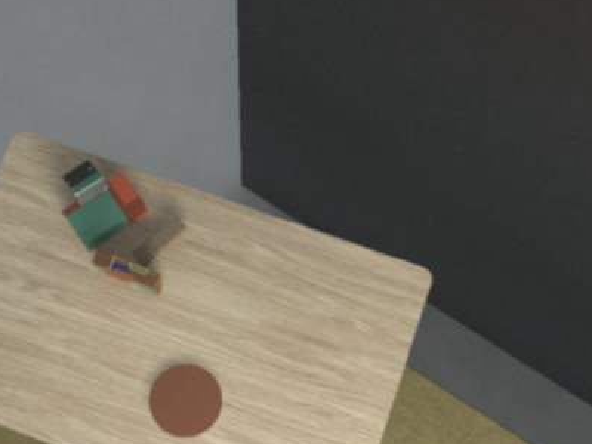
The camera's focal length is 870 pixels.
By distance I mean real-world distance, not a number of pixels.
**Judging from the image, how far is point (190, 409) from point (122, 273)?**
20 centimetres

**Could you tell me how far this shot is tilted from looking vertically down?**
16°

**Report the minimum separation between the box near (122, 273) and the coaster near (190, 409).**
10 centimetres

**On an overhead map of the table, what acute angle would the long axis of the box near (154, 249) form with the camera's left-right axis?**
43°

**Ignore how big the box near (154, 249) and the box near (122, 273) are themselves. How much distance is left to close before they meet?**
1 centimetre

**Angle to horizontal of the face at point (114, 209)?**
0°

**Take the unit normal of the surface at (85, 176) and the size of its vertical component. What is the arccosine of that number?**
46°

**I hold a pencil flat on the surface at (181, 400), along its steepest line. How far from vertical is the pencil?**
90°

